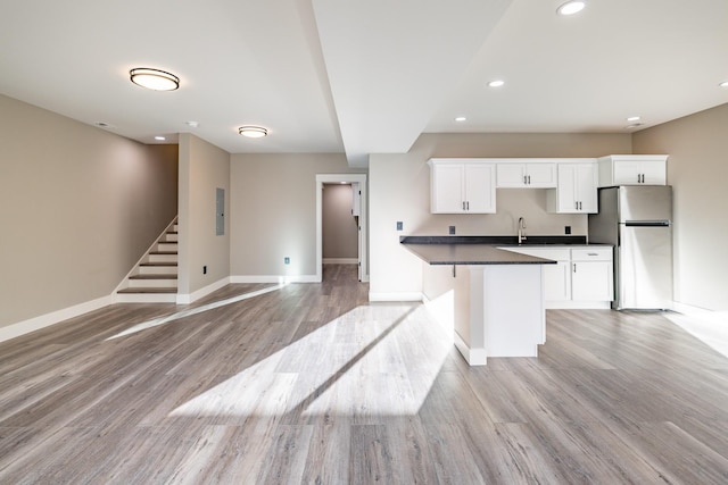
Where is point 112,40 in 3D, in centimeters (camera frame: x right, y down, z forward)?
(-185, -149, 250)

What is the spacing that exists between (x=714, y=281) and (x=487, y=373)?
3523 mm

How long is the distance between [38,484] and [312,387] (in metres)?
1.40

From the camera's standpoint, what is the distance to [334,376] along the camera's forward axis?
2586 millimetres

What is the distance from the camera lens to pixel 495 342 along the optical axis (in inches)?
116

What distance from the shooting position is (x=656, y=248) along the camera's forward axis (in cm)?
441

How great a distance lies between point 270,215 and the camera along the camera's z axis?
6.69m

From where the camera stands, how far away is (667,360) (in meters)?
2.84

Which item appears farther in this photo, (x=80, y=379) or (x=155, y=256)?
(x=155, y=256)

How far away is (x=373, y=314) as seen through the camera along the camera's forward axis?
441 cm

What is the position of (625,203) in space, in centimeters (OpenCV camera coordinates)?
(339, -50, 442)

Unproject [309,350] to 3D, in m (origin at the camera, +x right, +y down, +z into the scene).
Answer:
(-0.50, 0.99, 3.12)

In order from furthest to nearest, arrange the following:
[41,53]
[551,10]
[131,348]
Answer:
1. [131,348]
2. [41,53]
3. [551,10]

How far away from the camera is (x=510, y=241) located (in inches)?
199

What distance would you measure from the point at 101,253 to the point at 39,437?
12.0 ft

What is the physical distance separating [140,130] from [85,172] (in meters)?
0.90

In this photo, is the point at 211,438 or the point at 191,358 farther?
the point at 191,358

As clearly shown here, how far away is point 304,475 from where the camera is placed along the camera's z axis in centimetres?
156

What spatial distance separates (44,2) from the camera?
208 cm

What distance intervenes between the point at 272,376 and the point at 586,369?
2.46 meters

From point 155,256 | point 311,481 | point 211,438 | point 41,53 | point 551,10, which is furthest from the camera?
point 155,256

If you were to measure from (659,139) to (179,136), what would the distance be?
6.87m

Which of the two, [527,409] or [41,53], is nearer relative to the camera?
[527,409]
